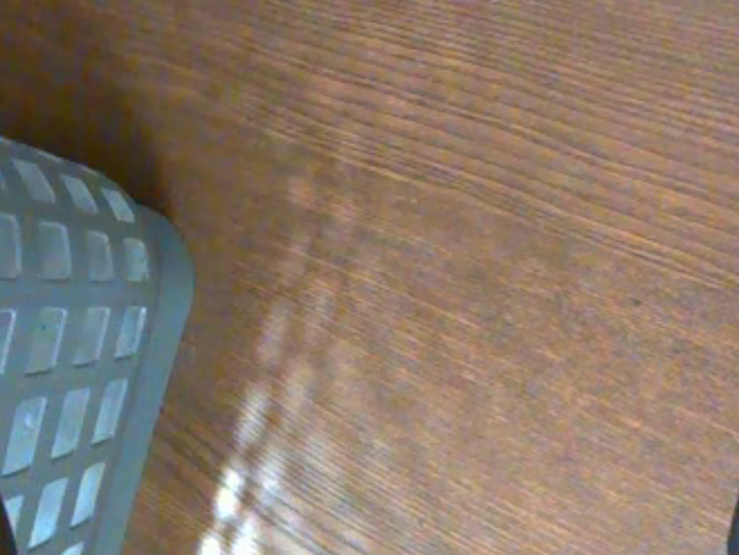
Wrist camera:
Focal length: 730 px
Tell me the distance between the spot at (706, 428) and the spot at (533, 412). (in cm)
Around 6.1cm.
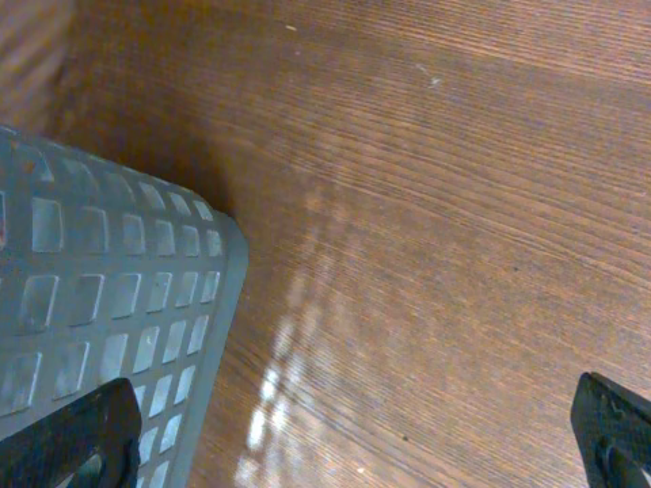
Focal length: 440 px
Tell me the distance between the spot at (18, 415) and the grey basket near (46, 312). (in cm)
Around 4.5cm.
